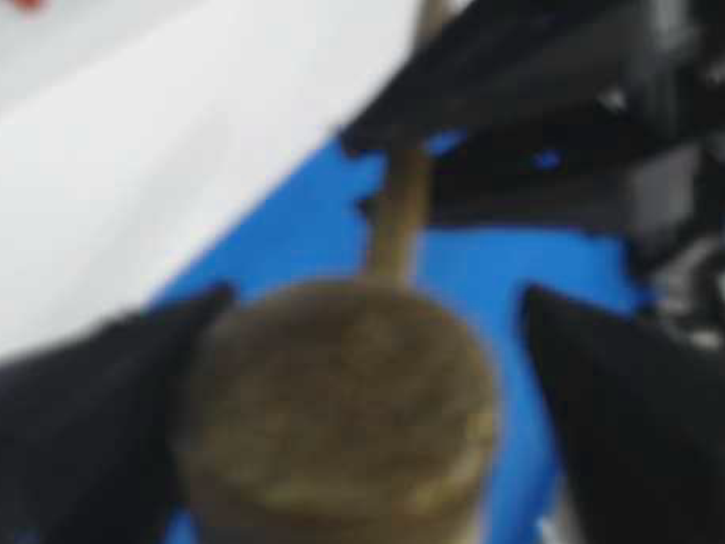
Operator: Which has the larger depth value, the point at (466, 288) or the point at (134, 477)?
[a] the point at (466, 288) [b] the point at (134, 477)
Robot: [a]
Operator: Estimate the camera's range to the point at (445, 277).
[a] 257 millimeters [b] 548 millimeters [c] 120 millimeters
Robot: [b]
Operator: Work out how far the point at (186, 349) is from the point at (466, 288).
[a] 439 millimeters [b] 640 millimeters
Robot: [a]
